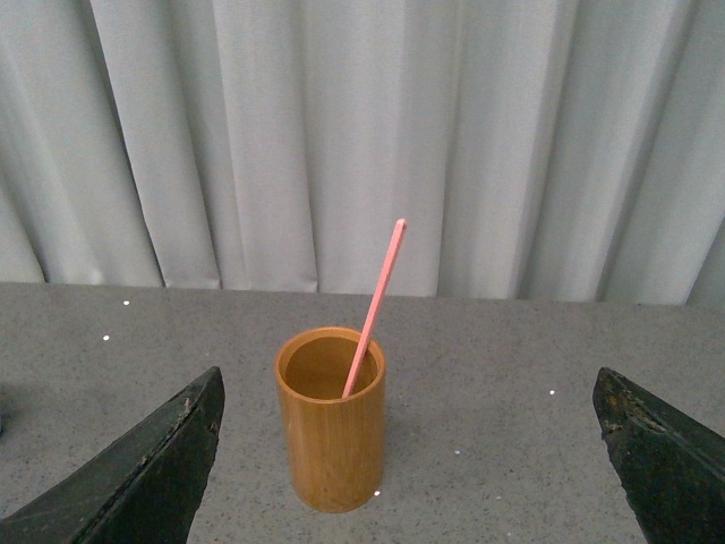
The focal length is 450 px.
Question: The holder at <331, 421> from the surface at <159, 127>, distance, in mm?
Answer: About 409 millimetres

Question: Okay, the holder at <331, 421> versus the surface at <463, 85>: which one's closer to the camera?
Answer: The holder at <331, 421>

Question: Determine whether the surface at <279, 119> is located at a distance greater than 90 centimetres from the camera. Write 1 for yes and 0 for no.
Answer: 0

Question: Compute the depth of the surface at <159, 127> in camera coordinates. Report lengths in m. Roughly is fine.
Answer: About 0.52 metres

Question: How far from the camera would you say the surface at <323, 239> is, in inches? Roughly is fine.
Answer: About 25 inches

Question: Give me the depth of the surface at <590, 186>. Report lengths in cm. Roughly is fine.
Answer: About 58 centimetres

